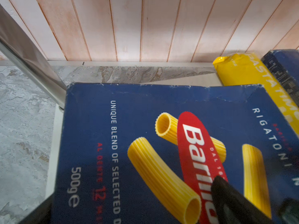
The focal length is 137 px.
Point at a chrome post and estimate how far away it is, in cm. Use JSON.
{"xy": [16, 43], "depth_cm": 11.9}
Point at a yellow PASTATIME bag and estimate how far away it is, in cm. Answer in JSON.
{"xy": [249, 70], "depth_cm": 22.9}
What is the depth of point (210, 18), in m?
0.301
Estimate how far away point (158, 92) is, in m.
0.120
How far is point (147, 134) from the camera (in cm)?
9.8
